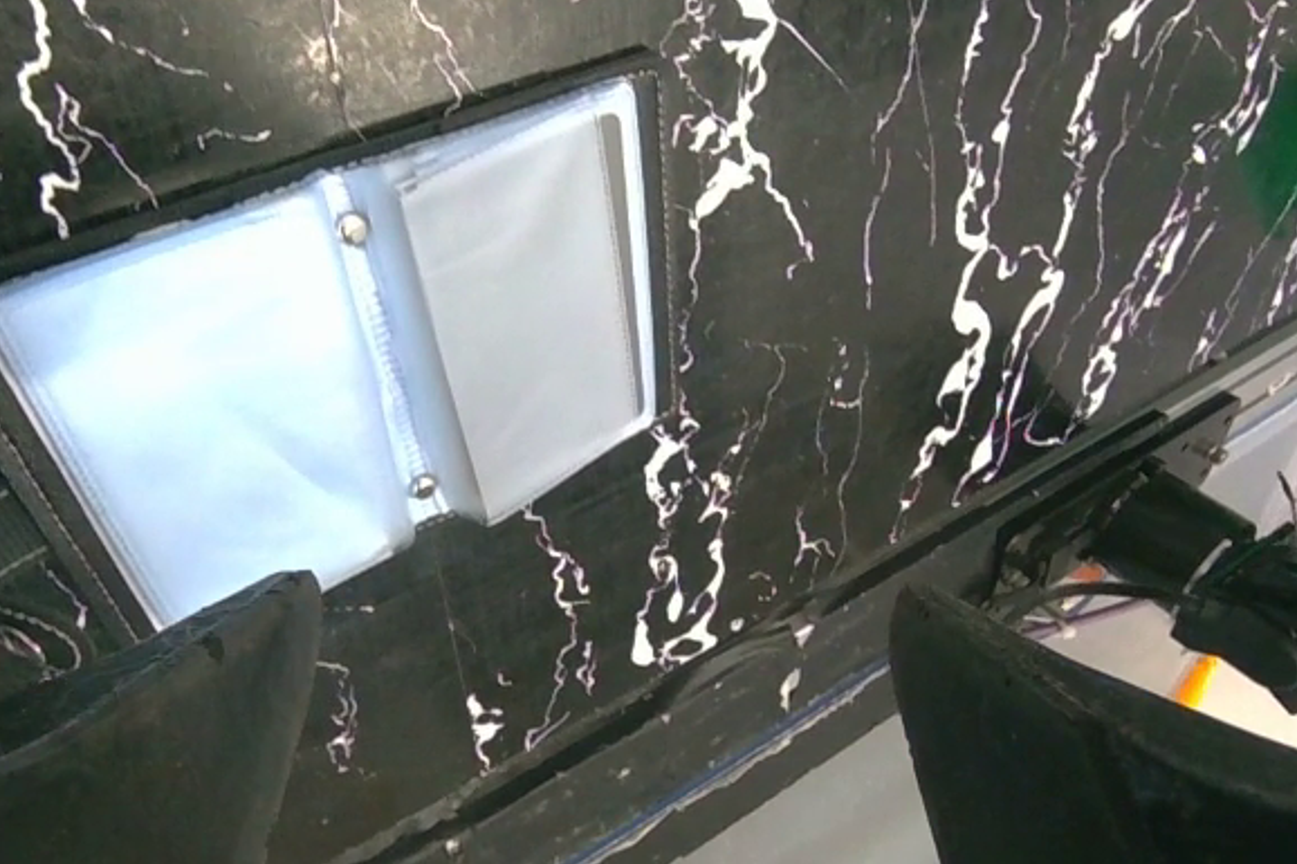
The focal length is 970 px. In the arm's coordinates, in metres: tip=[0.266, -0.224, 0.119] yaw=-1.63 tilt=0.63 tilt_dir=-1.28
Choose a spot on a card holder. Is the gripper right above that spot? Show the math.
Card holder: at (326, 371)
Where the gripper would land: (362, 345)
Gap right in the image ~ -0.009 m
Gap up in the image ~ -0.004 m
Image right, in the arm's axes = (cos(yaw), sin(yaw)) = (cos(-1.63), sin(-1.63)) = (-0.059, -0.998)
Image up, in the arm's axes = (-sin(yaw), cos(yaw)) = (0.998, -0.059)
Move = gap right * image right + gap up * image up = -0.009 * (-0.059, -0.998) + (-0.004) * (0.998, -0.059) = (-0.003, 0.009) m
New position = tip + move = (0.266, -0.224) + (-0.003, 0.009) = (0.263, -0.215) m
Length of the move = sqrt((-0.003)**2 + 0.009**2) = 0.009 m
Lined up (within 0.02 m)? 0.009 < 0.02, so yes
